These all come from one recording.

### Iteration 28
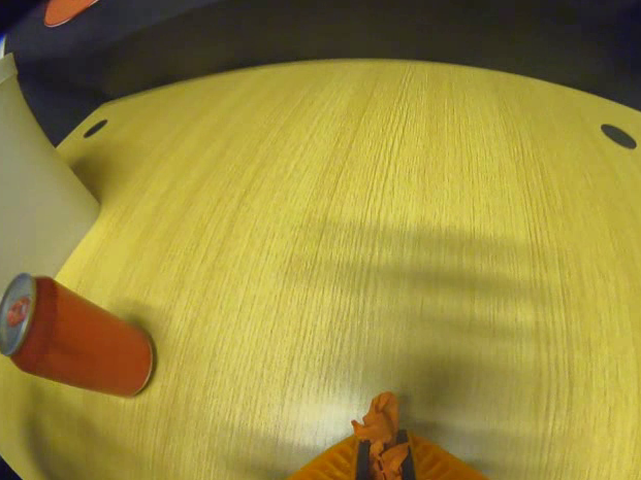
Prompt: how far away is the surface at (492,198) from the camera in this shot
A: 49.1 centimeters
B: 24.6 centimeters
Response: B: 24.6 centimeters

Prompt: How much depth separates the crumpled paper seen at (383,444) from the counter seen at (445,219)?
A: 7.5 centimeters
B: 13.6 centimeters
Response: B: 13.6 centimeters

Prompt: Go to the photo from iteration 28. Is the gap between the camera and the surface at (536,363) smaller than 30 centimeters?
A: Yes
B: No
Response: A: Yes

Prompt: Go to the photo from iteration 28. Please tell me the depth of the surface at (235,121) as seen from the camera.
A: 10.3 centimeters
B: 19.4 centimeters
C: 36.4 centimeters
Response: C: 36.4 centimeters


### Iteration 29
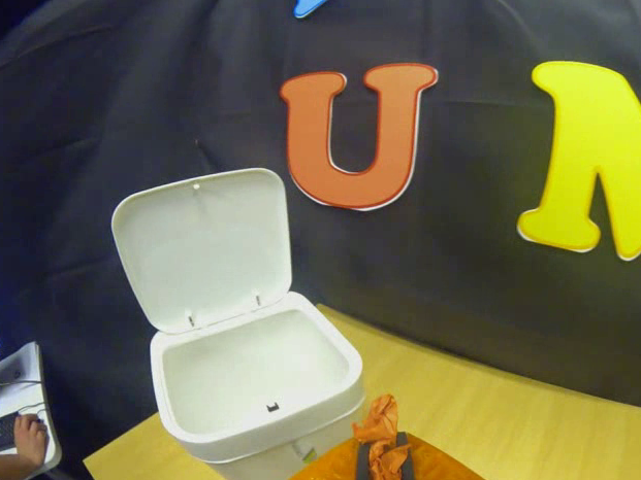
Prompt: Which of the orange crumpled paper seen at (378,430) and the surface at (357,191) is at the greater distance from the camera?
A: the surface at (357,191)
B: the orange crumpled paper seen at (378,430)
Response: A: the surface at (357,191)

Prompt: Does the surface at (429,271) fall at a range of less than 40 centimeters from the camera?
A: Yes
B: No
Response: B: No

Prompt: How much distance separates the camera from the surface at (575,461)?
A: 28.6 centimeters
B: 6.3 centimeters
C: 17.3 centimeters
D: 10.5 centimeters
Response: A: 28.6 centimeters


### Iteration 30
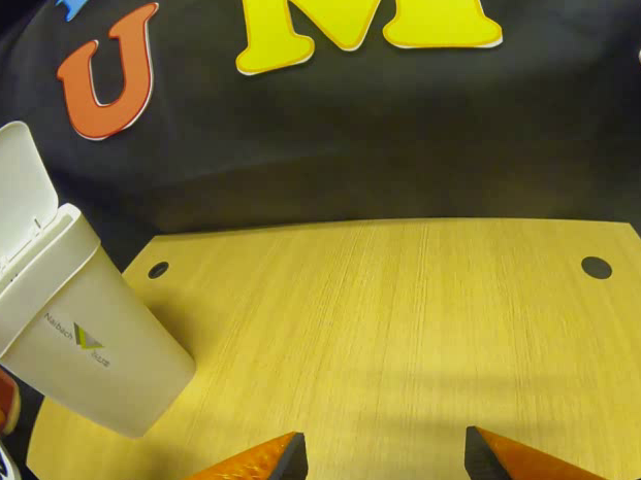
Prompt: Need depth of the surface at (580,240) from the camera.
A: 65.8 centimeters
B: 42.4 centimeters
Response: B: 42.4 centimeters


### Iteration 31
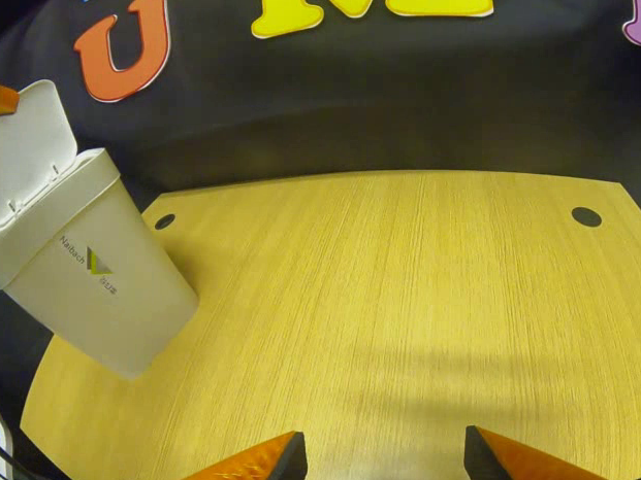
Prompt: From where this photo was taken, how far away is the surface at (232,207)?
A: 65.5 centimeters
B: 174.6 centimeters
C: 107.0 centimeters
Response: A: 65.5 centimeters

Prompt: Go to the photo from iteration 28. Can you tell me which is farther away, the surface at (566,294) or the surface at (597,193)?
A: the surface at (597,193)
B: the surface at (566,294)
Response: A: the surface at (597,193)

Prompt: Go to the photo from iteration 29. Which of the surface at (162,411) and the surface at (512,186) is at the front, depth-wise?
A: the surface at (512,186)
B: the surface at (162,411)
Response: B: the surface at (162,411)

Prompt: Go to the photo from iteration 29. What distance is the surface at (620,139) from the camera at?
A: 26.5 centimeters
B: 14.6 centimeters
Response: A: 26.5 centimeters

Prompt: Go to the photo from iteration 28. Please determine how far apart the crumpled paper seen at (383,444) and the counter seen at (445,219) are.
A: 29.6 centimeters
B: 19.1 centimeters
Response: B: 19.1 centimeters

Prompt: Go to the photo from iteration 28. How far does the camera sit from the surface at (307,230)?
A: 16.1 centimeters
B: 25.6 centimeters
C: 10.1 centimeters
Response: B: 25.6 centimeters

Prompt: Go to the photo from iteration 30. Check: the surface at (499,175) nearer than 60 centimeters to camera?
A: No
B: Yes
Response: B: Yes

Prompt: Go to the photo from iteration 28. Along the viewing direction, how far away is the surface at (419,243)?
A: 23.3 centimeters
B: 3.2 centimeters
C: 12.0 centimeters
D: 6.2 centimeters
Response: A: 23.3 centimeters

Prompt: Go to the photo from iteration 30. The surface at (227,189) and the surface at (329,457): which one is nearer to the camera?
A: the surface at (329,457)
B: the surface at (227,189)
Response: A: the surface at (329,457)

